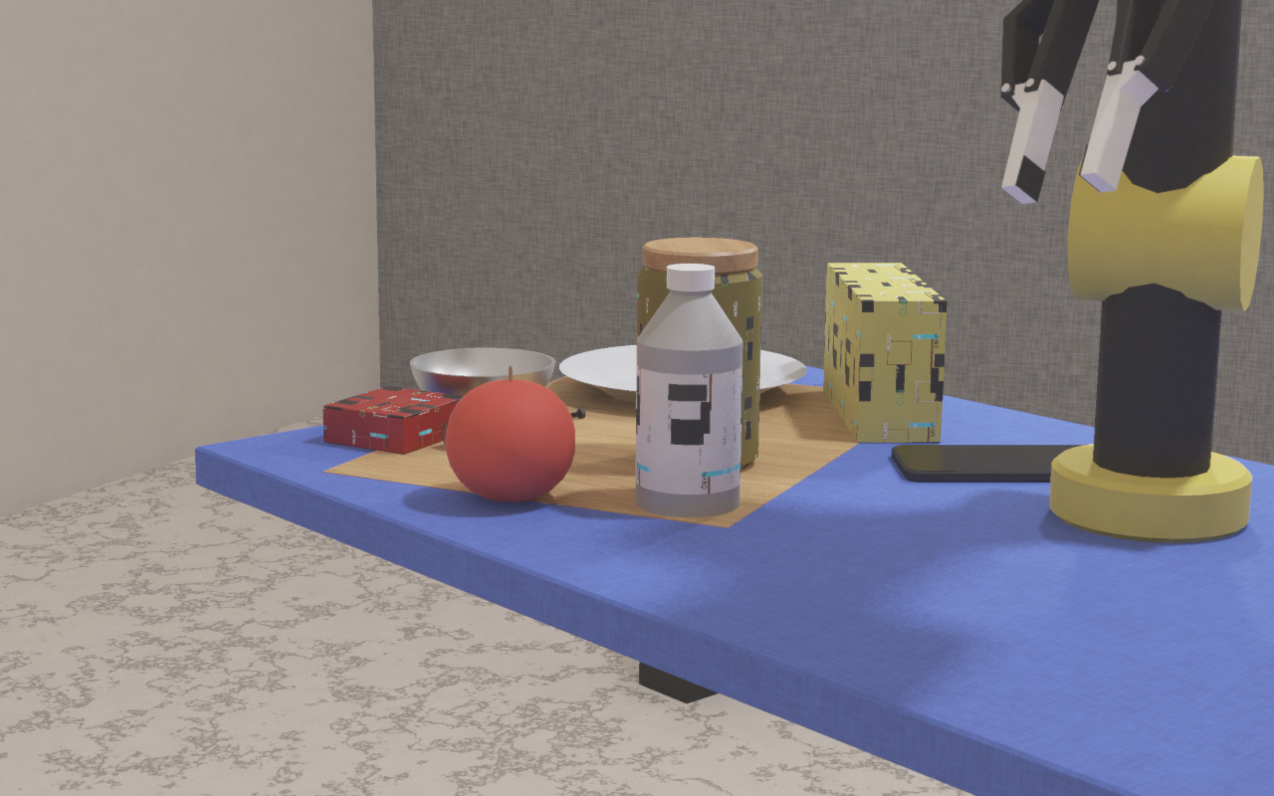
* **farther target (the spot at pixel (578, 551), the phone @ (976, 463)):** the phone @ (976, 463)
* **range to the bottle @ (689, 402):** 1.2 meters
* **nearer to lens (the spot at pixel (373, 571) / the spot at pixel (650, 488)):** the spot at pixel (650, 488)
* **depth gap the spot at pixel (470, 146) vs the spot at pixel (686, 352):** 4.4 meters
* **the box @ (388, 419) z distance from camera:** 1.4 meters
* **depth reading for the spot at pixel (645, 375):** 1.2 meters
